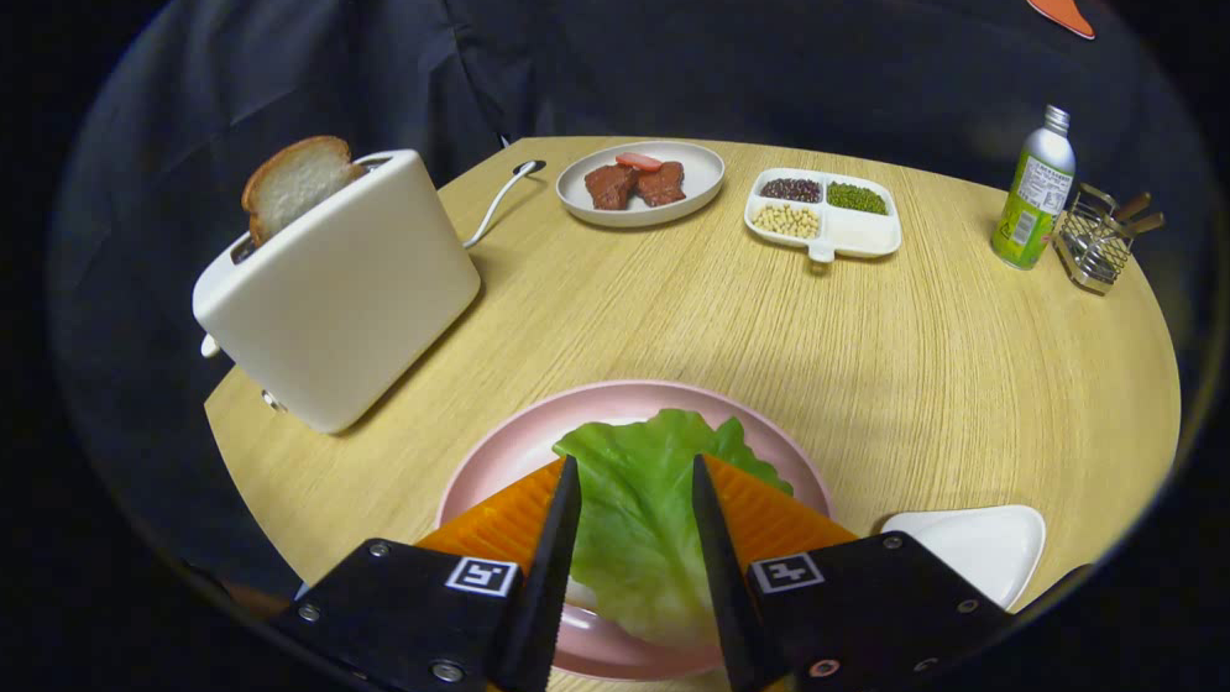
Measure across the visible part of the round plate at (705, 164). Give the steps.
True size ≈ 19.9 cm
Edge pixels: (558, 194), (724, 173)
Size in the image = √((724 − 558)² + (194 − 173)²) = 167 px
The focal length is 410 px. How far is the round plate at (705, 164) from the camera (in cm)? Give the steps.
Depth = focal length × true size / size in the image = 410 × 19.9 / 167 = 48.9 cm
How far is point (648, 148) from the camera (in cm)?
51.9
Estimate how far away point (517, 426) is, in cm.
21.2
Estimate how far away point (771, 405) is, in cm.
23.7
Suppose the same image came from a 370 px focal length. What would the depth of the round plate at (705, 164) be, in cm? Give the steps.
Depth = focal length × true size / size in the image = 370 × 19.9 / 167 = 44.1 cm
